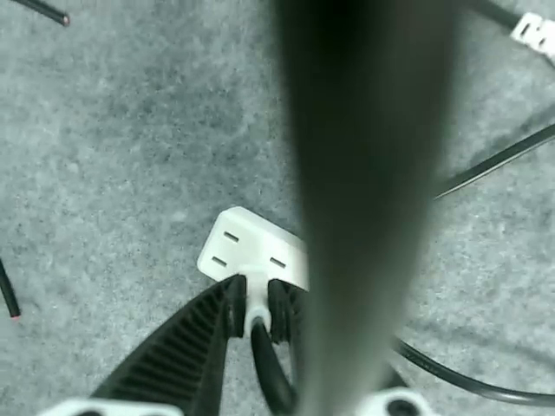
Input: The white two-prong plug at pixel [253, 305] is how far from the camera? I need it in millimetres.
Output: About 118 mm.
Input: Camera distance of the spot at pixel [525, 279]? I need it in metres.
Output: Approximately 0.157 m.
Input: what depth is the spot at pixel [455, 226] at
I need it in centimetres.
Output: 15.9 cm, roughly.
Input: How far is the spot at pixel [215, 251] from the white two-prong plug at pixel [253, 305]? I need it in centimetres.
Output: It comes to 6.3 cm.
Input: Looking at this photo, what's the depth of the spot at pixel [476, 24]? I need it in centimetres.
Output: 15.1 cm, roughly.
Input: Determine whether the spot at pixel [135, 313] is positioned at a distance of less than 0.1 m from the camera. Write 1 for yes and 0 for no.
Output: 0
